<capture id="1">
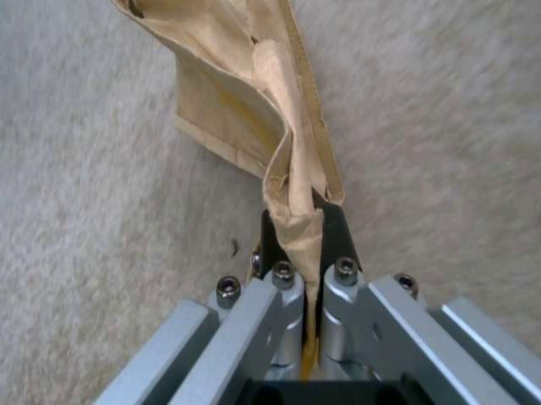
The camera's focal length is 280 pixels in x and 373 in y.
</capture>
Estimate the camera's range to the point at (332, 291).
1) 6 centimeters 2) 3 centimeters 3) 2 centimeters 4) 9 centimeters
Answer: 4)
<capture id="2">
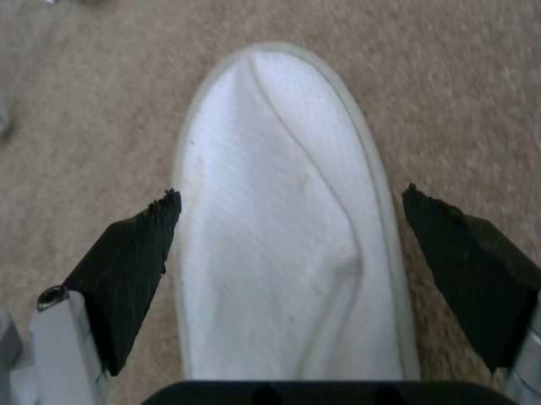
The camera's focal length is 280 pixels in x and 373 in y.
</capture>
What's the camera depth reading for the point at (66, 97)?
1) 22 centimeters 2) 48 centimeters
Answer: 1)
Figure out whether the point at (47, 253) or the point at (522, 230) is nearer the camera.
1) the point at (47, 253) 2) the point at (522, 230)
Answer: 2)
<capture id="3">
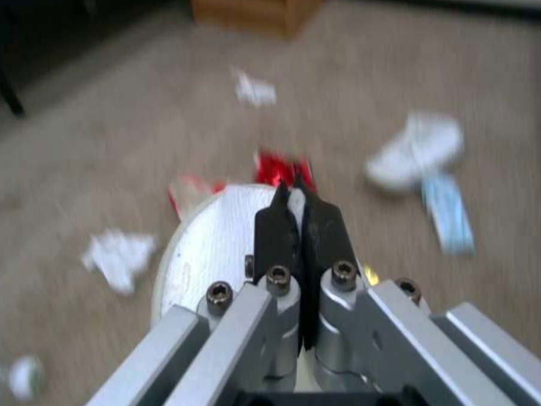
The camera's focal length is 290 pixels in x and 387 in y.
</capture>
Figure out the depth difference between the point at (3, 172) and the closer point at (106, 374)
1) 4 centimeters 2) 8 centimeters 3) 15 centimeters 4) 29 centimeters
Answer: 4)
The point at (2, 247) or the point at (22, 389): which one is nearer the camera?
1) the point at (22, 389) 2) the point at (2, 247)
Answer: 1)
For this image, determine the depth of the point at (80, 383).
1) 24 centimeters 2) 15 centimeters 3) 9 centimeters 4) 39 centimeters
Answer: 4)
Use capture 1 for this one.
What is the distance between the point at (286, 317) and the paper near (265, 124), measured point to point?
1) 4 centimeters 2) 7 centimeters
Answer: 2)
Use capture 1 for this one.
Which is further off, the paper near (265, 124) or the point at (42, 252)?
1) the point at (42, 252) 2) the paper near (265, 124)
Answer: 1)
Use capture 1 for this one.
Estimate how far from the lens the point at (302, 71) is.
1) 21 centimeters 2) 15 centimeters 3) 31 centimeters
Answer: 2)
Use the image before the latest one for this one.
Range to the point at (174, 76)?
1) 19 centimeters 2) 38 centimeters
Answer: 1)
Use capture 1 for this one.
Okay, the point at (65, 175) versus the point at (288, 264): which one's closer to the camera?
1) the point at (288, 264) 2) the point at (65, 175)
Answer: 1)
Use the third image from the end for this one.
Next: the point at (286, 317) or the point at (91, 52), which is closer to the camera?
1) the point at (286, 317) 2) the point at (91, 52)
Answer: 1)
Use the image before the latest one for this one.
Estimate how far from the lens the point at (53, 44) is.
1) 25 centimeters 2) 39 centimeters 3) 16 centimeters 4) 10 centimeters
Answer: 1)
